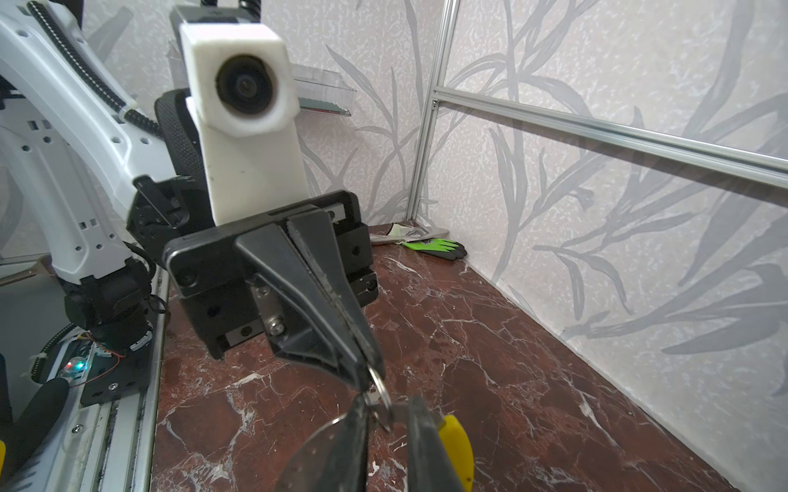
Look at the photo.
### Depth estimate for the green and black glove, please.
Relative to the camera, the green and black glove sits at a depth of 809 mm.

